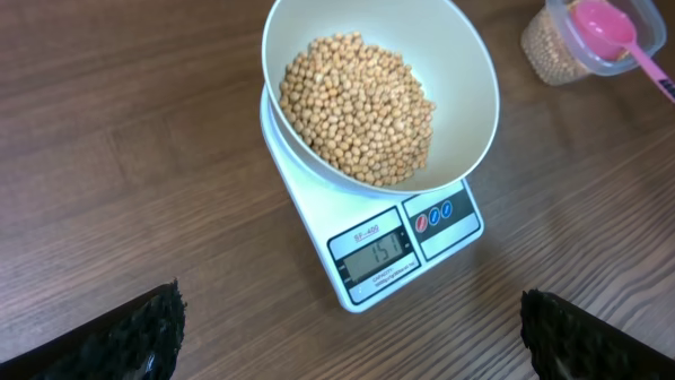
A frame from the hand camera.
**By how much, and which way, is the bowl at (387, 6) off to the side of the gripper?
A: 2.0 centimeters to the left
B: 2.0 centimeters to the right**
B

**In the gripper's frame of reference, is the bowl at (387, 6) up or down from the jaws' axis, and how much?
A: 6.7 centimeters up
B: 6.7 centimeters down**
A

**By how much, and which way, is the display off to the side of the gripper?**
1.7 centimeters to the right.

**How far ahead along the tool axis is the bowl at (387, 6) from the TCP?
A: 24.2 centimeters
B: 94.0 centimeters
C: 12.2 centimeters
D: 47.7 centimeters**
A

